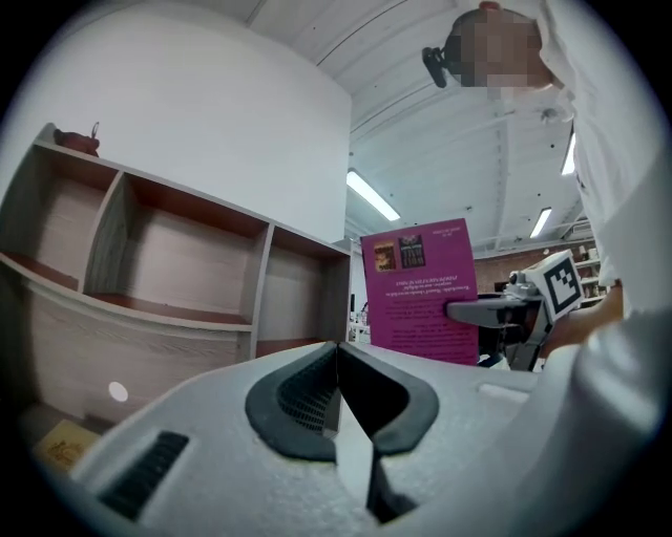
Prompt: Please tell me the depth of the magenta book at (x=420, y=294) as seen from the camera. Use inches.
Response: about 8.5in

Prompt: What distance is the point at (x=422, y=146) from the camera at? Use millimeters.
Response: about 1497mm

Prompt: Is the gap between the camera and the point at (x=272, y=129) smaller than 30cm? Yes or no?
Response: no

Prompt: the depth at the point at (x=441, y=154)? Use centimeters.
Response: about 153.7cm

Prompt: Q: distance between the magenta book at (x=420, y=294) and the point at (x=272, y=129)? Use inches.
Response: about 28.2in

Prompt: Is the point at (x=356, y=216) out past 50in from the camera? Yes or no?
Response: yes

